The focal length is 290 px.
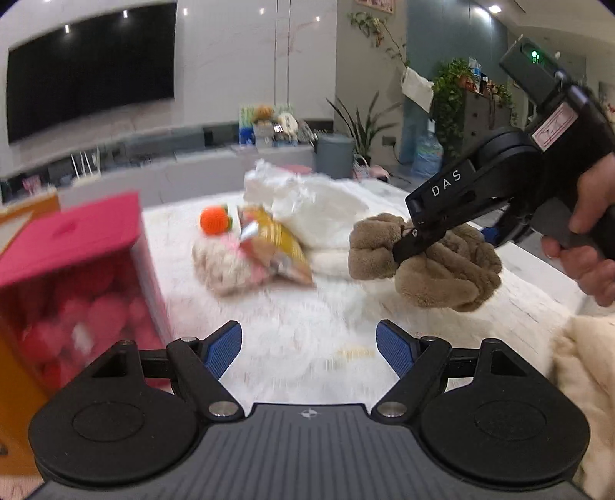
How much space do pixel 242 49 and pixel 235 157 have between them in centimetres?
75.2

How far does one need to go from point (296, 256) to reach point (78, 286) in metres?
0.209

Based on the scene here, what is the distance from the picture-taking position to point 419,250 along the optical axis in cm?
20.2

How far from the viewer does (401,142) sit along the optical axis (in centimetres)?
238.5

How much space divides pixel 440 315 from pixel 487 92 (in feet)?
10.987

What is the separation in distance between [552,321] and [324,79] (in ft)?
6.788

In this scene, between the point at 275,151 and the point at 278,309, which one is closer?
the point at 278,309

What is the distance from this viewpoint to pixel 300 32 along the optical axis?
60.50 inches

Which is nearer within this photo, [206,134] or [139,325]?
[139,325]

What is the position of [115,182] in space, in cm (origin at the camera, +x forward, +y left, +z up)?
(128.4, 105.6, 41.4)

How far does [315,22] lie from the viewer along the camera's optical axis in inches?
60.32

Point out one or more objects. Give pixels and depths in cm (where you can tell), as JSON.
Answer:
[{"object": "orange knitted ball", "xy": [214, 219], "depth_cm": 38.6}, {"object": "pink box", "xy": [72, 269], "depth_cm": 12.6}, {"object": "white wrapped pack", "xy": [296, 192], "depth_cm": 32.8}, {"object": "orange box", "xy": [15, 370]}, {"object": "yellow snack bag", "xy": [278, 247], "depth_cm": 28.8}, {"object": "white tablecloth", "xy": [307, 315], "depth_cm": 26.3}]

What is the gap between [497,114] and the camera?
2.435 m

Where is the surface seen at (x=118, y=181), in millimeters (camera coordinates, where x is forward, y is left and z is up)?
(1290, 1038, 422)

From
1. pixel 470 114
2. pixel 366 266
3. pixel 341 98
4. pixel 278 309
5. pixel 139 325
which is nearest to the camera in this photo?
pixel 139 325

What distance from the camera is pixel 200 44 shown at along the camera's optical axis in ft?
4.293

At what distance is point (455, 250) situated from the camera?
0.699ft

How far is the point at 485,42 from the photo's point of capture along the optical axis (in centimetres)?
225.0
